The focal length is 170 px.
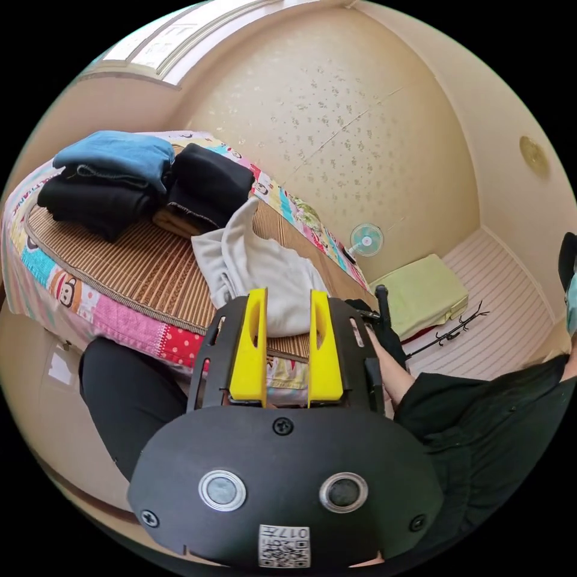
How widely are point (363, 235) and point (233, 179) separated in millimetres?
1676

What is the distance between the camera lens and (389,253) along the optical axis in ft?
7.125

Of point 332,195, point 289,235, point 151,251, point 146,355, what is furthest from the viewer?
point 332,195

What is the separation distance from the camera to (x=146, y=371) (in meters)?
0.176

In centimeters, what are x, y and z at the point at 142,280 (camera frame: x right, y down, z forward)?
(-24.6, -2.4, 21.5)

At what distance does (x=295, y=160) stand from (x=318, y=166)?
230 mm

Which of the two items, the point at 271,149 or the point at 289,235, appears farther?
the point at 271,149

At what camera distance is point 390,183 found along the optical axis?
1.433 meters

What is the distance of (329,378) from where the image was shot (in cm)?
6.8

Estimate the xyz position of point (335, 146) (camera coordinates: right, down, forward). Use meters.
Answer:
(0.407, -1.372, 1.179)

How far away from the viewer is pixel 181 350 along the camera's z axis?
22.2 cm

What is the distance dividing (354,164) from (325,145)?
0.345 m

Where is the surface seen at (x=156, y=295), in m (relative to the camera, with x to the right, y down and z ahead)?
(-0.219, 0.001, 0.225)

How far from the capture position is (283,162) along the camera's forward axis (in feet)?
4.215

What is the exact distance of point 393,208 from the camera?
1657 mm

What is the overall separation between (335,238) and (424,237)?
1.466m

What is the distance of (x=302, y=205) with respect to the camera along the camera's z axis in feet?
4.693

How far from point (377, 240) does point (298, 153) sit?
3.864 feet

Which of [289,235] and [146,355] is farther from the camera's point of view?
[289,235]

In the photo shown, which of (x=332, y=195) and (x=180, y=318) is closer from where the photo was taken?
(x=180, y=318)

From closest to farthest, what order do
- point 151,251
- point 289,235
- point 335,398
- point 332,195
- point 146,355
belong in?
point 335,398, point 146,355, point 151,251, point 289,235, point 332,195

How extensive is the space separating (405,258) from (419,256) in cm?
30.3

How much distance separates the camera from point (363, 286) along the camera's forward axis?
149.4cm
